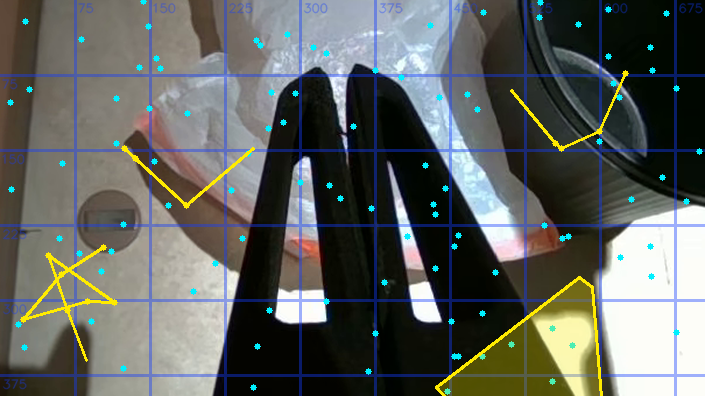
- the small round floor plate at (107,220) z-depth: 30 inches
